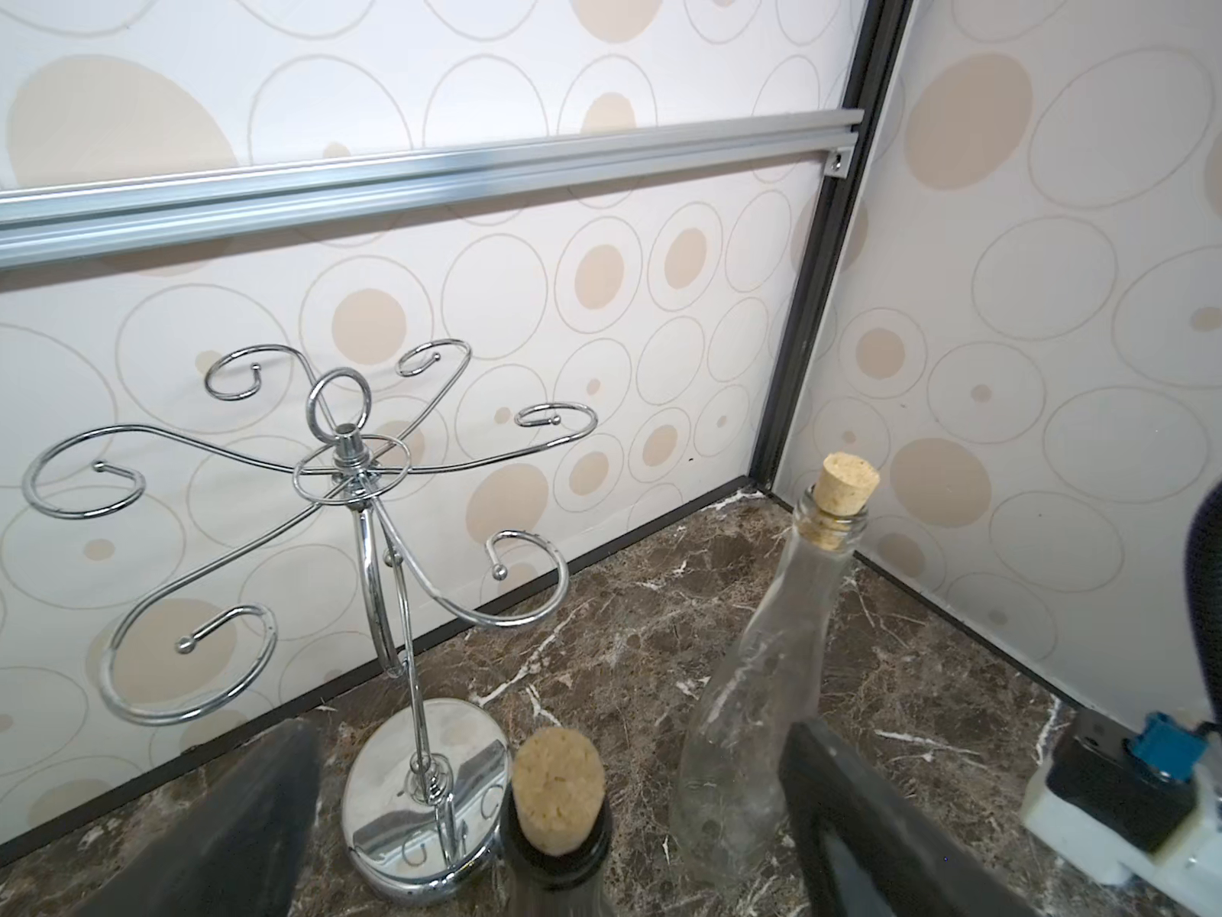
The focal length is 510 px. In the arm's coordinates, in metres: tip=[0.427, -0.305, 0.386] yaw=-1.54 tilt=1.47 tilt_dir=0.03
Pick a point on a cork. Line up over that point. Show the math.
Cork: at (557, 782)
Spot straight below the gripper: (551, 850)
Offset right in the picture ~ 0.002 m
Offset up in the picture ~ 0.011 m
Picture right, in the arm's axes = (cos(yaw), sin(yaw)) = (cos(-1.54), sin(-1.54)) = (0.031, -1.000)
Picture up, in the arm's axes = (-sin(yaw), cos(yaw)) = (1.000, 0.031)
Move = offset right * picture right + offset up * picture up = 0.002 * (0.031, -1.000) + 0.011 * (1.000, 0.031) = (0.011, -0.002) m
Target = tip + move = (0.427, -0.305) + (0.011, -0.002) = (0.438, -0.307) m
Distance to move = sqrt(0.011**2 + (-0.002)**2) = 0.011 m
Lined up to begin with (within 0.02 m)? 0.011 < 0.02, so yes
